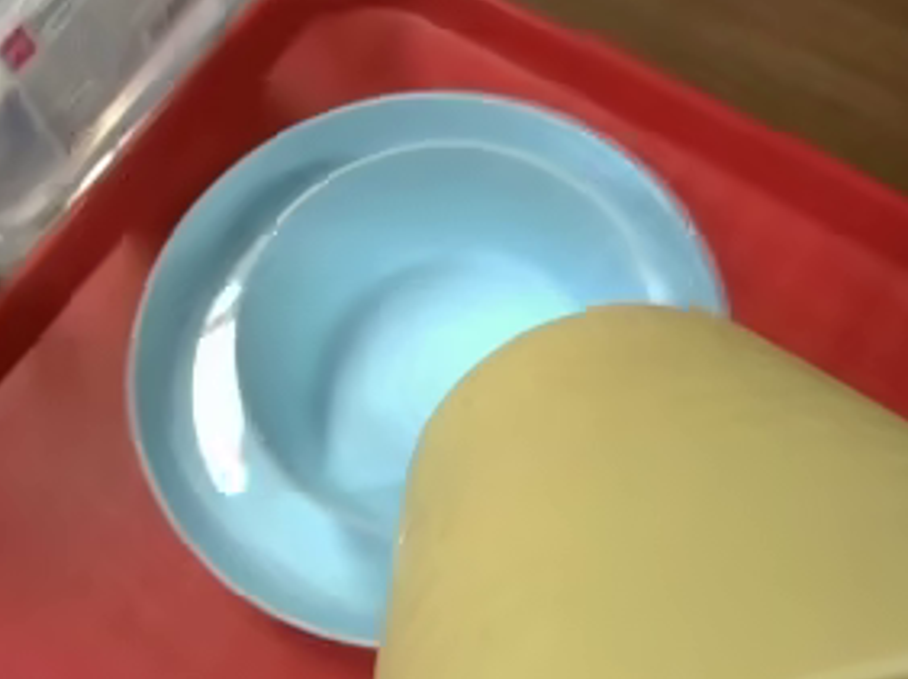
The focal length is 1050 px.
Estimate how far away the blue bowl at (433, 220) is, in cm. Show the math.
True size ≈ 18.3 cm
Edge pixels: (175, 527), (587, 134)
Size in the image = √((587 − 175)² + (527 − 134)²) = 569 px
Depth = focal length × true size / size in the image = 1050 × 18.3 / 569 = 33.8 cm
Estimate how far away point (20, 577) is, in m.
0.338
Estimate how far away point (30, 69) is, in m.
0.315
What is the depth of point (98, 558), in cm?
33.7
